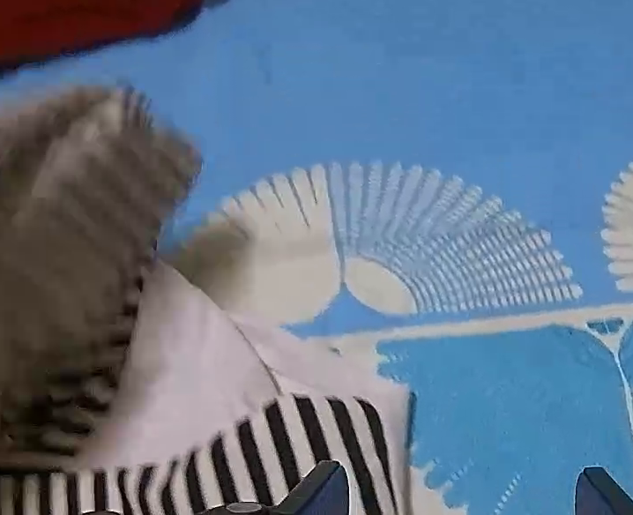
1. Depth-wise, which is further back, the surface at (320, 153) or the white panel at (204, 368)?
The surface at (320, 153).
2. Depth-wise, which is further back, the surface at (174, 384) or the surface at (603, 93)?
The surface at (603, 93).
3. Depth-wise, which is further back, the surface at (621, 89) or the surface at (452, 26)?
The surface at (452, 26).
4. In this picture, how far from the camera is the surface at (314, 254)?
42.3 cm.
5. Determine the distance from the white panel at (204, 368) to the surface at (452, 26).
42.8 cm.
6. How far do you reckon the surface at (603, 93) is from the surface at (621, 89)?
1.9 cm.
